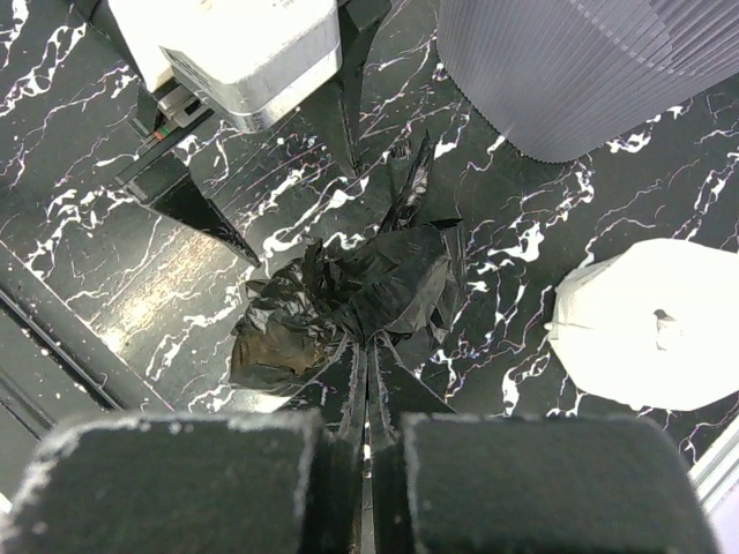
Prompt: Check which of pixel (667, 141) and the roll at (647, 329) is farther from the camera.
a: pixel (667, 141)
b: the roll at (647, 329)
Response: a

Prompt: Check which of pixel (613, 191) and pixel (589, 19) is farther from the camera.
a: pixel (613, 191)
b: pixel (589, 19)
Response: a

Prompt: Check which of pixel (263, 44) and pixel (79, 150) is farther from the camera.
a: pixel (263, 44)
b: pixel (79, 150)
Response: b

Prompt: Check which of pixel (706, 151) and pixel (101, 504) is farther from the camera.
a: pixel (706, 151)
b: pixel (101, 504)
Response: a

